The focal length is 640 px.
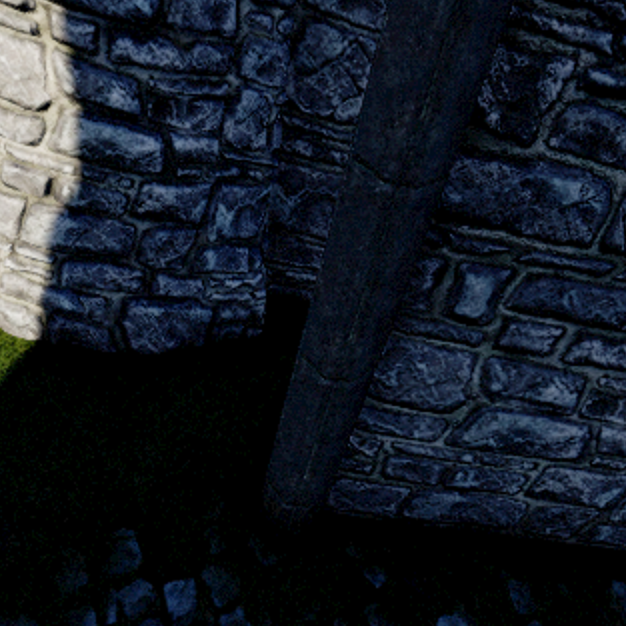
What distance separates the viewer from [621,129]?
2.80m

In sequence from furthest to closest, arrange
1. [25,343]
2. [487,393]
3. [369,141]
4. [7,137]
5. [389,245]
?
[25,343] → [7,137] → [487,393] → [389,245] → [369,141]

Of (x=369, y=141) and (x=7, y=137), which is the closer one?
(x=369, y=141)

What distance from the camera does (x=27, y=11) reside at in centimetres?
435

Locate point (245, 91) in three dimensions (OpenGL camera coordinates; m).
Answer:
(-0.50, 1.72, -4.88)

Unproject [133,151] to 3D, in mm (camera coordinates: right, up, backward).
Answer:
(-1324, 1231, -4882)

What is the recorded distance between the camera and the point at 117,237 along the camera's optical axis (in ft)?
17.6

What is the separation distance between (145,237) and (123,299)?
63cm

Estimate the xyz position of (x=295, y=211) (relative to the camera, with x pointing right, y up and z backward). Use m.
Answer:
(-0.14, 0.99, -6.10)

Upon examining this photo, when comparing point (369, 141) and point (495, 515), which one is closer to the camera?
point (369, 141)

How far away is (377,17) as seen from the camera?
15.8 ft

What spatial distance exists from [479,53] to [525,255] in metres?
1.23

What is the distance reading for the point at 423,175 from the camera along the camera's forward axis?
110 inches

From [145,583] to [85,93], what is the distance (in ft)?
11.2

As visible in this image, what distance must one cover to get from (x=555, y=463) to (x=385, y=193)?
2.75 m

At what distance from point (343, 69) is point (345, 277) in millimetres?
2592

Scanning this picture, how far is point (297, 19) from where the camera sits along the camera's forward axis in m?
4.88

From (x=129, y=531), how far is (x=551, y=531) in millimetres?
3260

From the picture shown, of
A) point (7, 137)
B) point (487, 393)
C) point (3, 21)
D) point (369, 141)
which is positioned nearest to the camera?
point (369, 141)

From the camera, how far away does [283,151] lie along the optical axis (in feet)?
18.6

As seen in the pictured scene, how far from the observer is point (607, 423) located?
4227mm

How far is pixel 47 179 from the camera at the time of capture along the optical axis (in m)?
5.08

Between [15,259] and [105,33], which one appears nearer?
[105,33]
